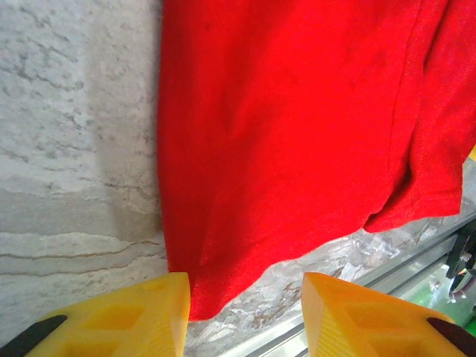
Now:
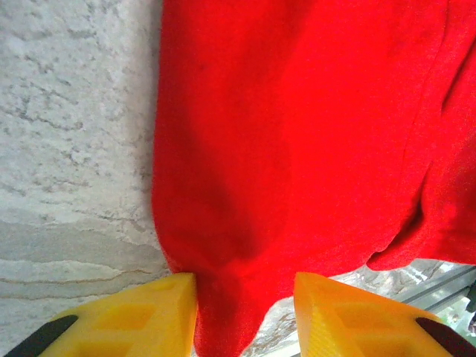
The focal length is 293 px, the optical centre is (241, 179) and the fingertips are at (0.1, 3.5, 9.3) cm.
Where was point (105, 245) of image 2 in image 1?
[113, 215]
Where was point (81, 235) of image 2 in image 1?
[87, 204]
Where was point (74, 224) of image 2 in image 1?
[79, 192]
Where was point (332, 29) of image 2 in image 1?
out of view
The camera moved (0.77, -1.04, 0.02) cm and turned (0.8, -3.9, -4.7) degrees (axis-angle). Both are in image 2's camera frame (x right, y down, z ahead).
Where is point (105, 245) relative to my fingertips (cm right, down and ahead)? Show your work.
Same point in image 1: (113, 215)
Lens distortion: small
Corrected for the turn = (113, 215) rotated by (-0.8, 3.9, 4.7) degrees = (133, 209)
Parallax in y = 209 - 245 = -36 px
Pixels from centre = 209 - 179 = 30 px
Depth = (focal length * move down - pixels from centre * move ahead) / parallax = (293 * (-1.04) - 30 * 0.02) / (-36) = (-304.72 - 0.6) / (-36) = -305.32 / (-36) = 8.5 cm
Right of the camera = (x - centre x) * depth / focal length = (105 - 241) * 8.5 / 293 = -3.9 cm
Down from the camera = (y - centre y) * depth / focal length = (245 - 179) * 8.5 / 293 = 1.9 cm
Offset = (right, down, depth) - fingertips = (-3.9, 1.9, 8.5) - (0.1, 3.5, 9.3) = (-4.0, -1.6, -0.8) cm
Between the fingers? maybe
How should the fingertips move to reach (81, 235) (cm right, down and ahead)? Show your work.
Same point in image 1: (87, 204)
Lens distortion: small
Corrected for the turn = (87, 204) rotated by (-0.8, 3.9, 4.7) degrees = (110, 196)
Parallax in y = 196 - 235 = -39 px
Pixels from centre = 196 - 179 = 17 px
Depth = (focal length * move down - pixels from centre * move ahead) / parallax = (293 * (-1.04) - 17 * 0.02) / (-39) = (-304.72 - 0.34) / (-39) = -305.06 / (-39) = 7.8 cm
Right of the camera = (x - centre x) * depth / focal length = (81 - 241) * 7.8 / 293 = -4.3 cm
Down from the camera = (y - centre y) * depth / focal length = (235 - 179) * 7.8 / 293 = 1.5 cm
Offset = (right, down, depth) - fingertips = (-4.3, 1.5, 7.8) - (0.1, 3.5, 9.3) = (-4.4, -2.0, -1.5) cm
Between the fingers? no
